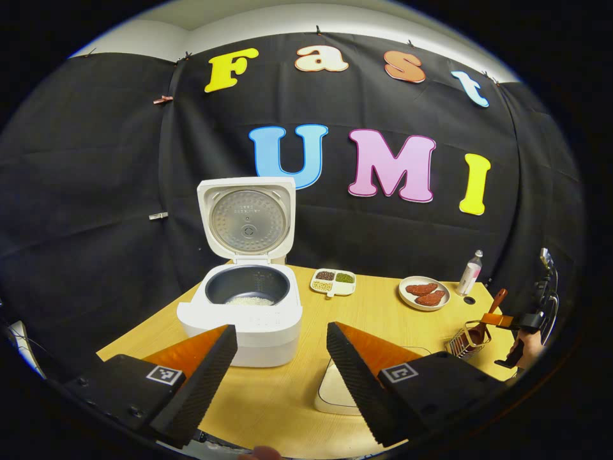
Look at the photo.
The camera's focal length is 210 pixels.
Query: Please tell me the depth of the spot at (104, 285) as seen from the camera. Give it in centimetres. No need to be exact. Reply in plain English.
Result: The distance from the camera to the spot at (104, 285) is 55 centimetres.
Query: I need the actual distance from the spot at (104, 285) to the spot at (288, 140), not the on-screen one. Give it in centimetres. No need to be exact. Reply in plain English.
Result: The distance from the spot at (104, 285) to the spot at (288, 140) is 111 centimetres.
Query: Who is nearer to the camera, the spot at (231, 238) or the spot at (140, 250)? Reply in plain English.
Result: In this photo, of the spot at (231, 238) and the spot at (140, 250), the one closer to the camera is the spot at (231, 238).
